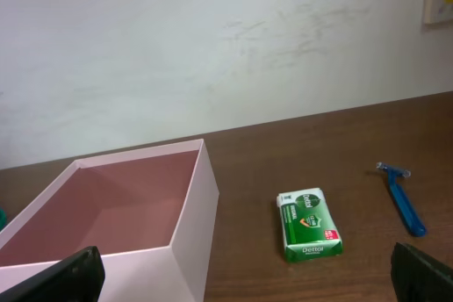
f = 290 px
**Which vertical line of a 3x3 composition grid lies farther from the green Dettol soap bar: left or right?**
Left.

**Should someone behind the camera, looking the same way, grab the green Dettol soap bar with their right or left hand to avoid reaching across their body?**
Right.

